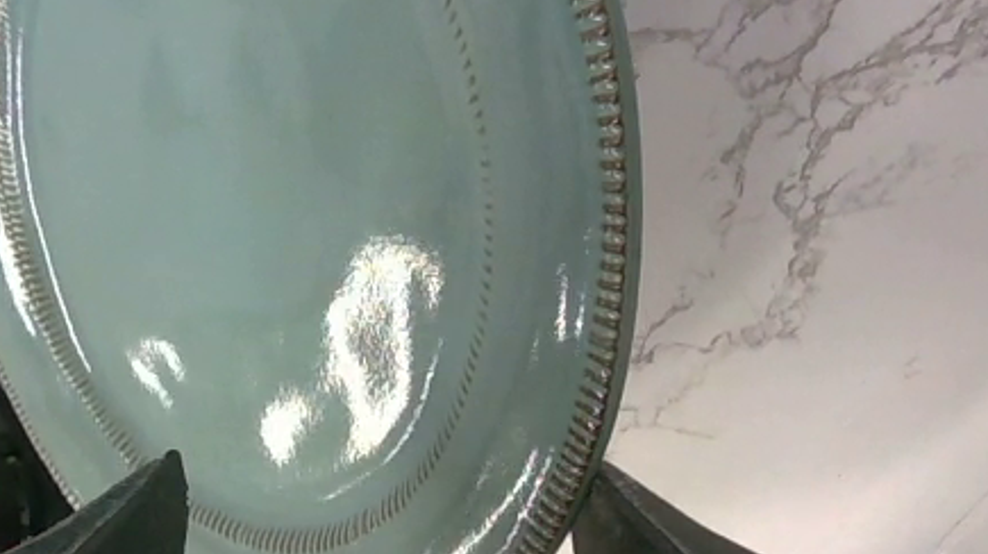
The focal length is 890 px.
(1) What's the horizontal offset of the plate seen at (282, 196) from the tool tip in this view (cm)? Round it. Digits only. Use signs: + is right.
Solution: -2
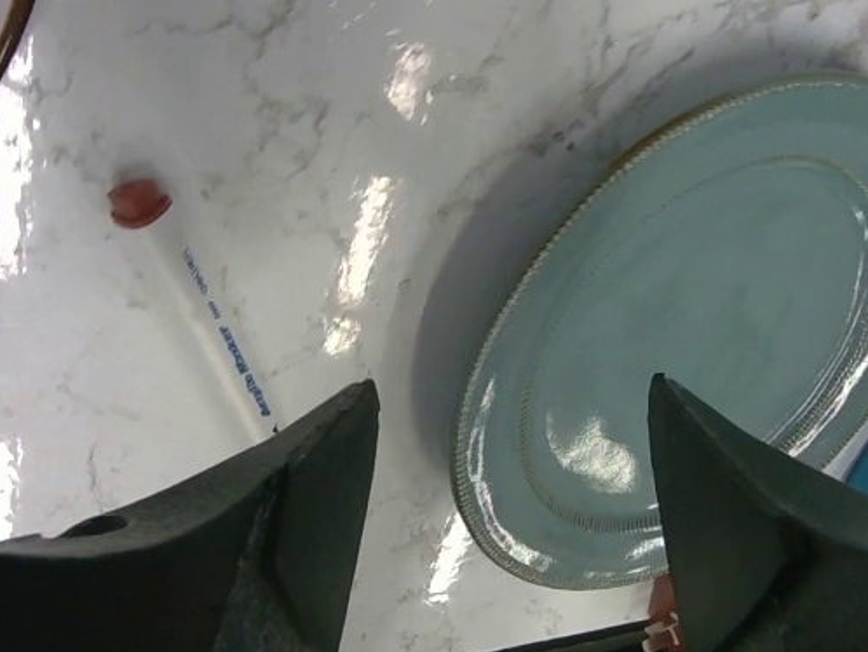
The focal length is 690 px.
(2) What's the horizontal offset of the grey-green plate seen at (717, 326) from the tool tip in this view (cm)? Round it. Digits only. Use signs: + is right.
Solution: +8
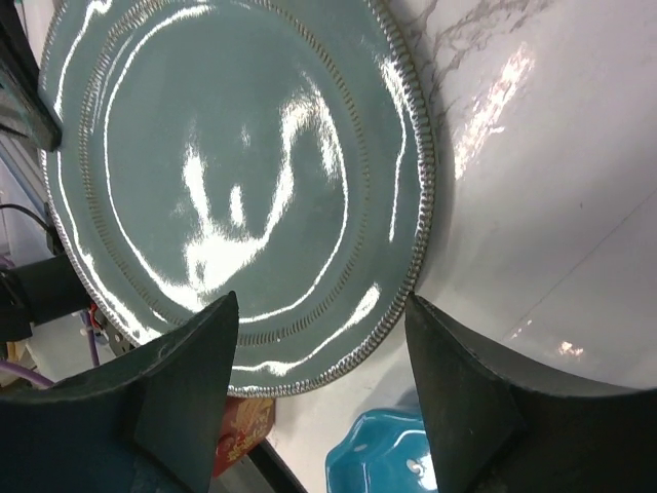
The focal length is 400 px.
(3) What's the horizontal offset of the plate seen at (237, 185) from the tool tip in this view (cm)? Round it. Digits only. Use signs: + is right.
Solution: -4
